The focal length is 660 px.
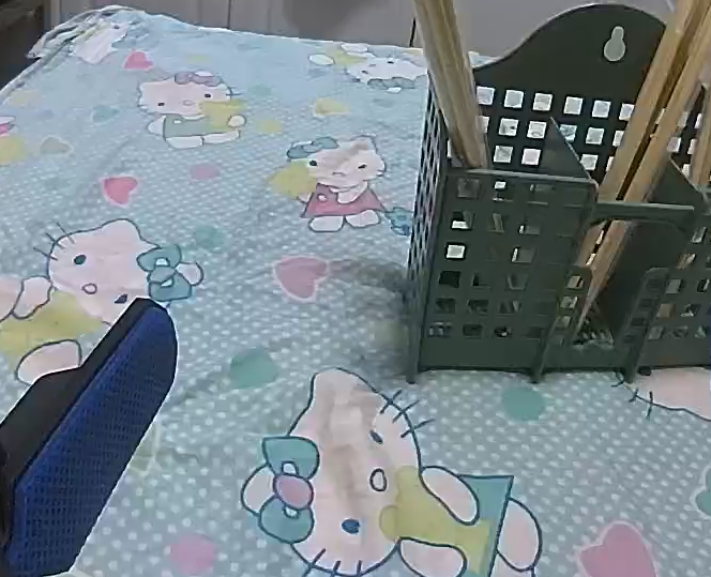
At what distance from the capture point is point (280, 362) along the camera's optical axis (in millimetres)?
297

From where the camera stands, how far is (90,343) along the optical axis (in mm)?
288

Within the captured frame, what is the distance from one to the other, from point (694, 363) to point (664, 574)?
0.131 metres

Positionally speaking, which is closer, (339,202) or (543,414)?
(543,414)

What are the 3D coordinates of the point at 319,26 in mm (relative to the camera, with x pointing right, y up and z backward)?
(-85, 558, -1341)

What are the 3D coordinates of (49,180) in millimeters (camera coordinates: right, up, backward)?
(-196, 59, -387)

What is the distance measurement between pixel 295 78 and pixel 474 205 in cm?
36.2

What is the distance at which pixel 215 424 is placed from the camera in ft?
0.867

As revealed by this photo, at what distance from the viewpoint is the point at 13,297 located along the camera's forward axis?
30.2 centimetres

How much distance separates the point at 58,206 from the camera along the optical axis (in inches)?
14.48

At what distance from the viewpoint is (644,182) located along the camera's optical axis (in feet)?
0.915

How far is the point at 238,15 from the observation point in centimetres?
132.1

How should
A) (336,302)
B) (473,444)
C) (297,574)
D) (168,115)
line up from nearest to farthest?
(297,574) < (473,444) < (336,302) < (168,115)

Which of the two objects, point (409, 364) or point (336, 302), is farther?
point (336, 302)

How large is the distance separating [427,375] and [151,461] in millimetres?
128

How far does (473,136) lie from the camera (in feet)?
0.750

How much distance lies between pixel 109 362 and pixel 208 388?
0.606 feet

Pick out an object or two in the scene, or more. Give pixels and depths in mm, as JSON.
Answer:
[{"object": "dark green slotted utensil holder", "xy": [576, 262], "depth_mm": 262}, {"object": "cartoon-cat cloth", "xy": [180, 198], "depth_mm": 392}]
